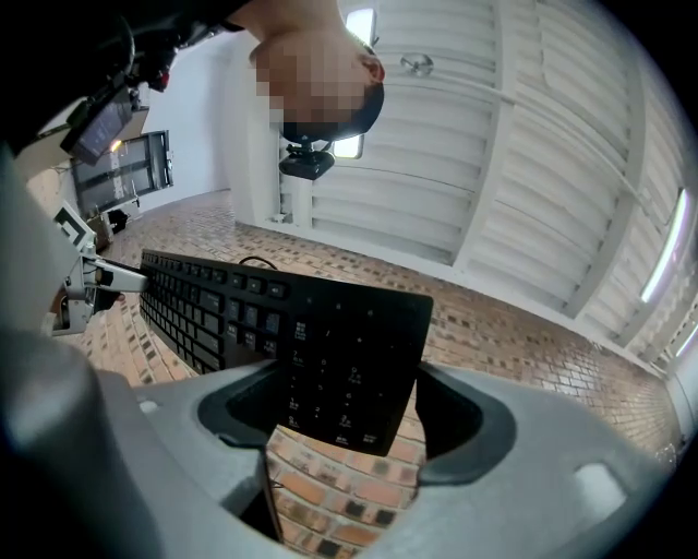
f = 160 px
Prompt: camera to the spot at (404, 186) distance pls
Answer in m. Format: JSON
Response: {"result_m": 1.196}

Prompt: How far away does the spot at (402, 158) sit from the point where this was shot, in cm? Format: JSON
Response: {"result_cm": 108.5}

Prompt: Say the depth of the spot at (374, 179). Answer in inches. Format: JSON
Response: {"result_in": 49.8}

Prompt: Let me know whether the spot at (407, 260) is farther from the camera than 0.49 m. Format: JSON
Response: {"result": true}

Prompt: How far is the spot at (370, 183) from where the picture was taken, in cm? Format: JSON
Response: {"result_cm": 129.7}

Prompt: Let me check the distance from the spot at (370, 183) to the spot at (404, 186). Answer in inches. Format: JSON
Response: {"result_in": 11.5}

